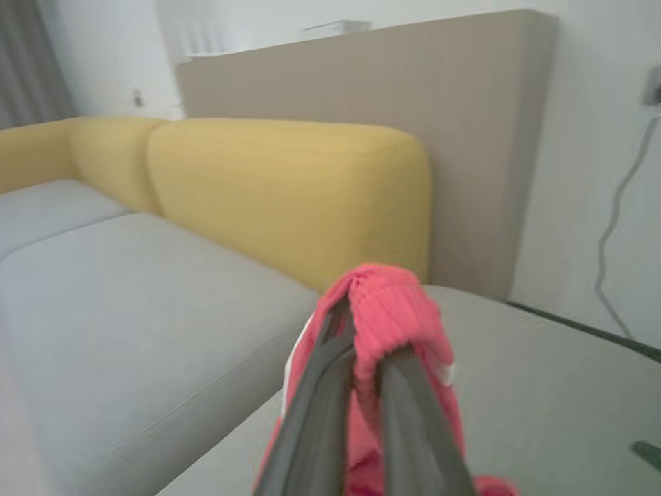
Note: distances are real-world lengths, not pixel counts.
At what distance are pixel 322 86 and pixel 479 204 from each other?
0.59m

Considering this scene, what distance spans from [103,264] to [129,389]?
0.56 metres

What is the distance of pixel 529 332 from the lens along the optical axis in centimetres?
57.0

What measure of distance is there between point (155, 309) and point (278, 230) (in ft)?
1.13

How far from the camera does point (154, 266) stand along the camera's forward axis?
959 millimetres

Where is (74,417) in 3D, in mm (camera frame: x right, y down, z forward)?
(-413, 274, 550)

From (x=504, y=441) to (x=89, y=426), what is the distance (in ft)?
2.02

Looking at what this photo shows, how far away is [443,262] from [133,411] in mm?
800

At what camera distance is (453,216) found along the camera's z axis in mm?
885

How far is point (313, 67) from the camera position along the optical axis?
1.05 metres

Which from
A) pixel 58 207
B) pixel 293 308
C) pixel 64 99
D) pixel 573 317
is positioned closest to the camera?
pixel 293 308

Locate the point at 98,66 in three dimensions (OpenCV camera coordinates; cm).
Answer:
(-146.1, -114.7, 223.9)

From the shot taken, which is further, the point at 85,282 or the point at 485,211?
the point at 85,282

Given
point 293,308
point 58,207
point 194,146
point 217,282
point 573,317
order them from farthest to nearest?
point 58,207 > point 194,146 > point 573,317 > point 217,282 > point 293,308

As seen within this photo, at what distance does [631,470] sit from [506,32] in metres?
0.77

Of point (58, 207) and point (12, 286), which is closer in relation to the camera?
point (12, 286)

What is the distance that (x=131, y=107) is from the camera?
2.14m

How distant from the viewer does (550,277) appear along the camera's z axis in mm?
970

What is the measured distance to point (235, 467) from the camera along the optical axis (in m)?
0.42

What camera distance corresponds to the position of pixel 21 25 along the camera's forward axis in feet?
8.59

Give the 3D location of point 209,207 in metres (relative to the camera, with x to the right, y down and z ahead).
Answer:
(-0.402, -0.134, 1.172)

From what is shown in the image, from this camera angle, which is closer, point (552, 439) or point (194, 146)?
point (552, 439)

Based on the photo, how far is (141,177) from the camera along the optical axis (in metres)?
1.51
